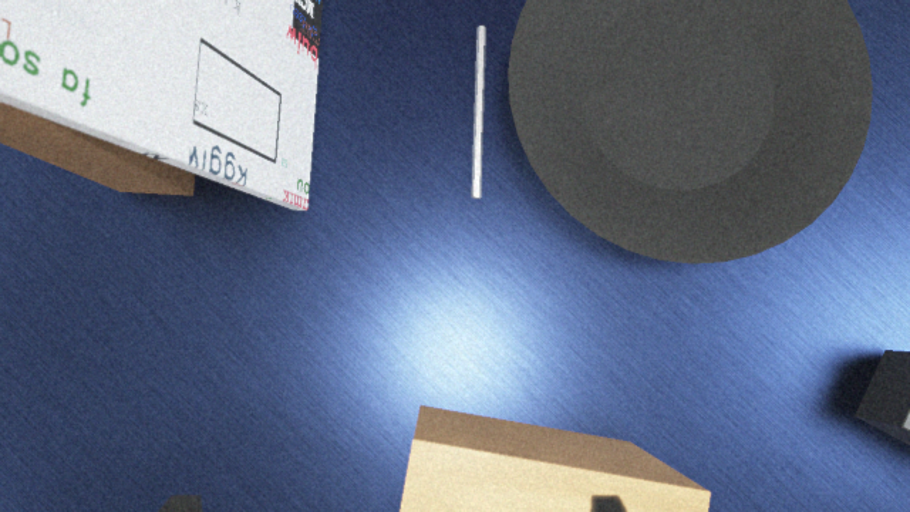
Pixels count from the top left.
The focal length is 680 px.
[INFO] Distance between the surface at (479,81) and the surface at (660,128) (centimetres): 8.5 cm
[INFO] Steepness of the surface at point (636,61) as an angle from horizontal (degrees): 0°
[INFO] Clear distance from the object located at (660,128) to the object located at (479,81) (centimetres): 2.0 cm
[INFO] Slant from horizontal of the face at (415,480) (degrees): 0°
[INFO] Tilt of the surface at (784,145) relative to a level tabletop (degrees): 27°
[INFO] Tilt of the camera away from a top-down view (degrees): 6°
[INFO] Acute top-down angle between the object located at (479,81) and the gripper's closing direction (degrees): 88°
